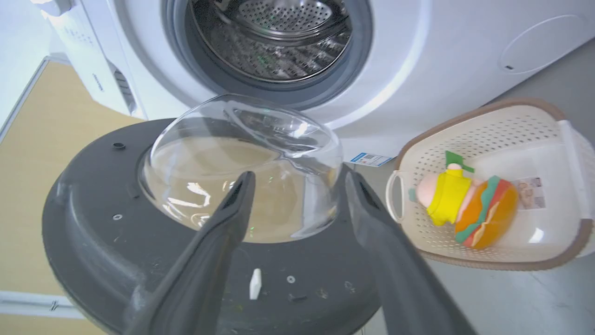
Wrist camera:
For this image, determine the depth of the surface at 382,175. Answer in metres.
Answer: 0.780 m.
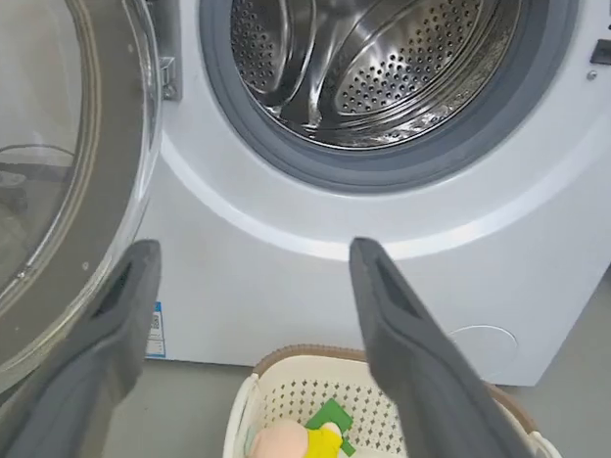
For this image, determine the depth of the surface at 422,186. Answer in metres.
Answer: 0.531 m.
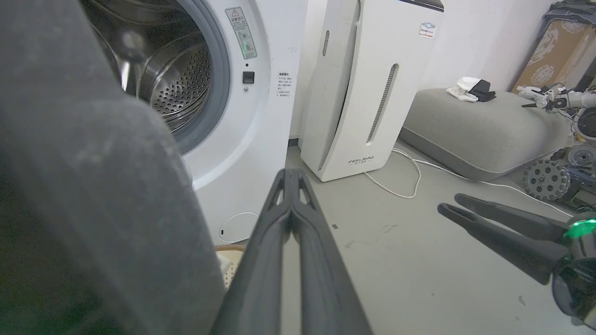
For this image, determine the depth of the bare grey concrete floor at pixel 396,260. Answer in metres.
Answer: 0.699 m.
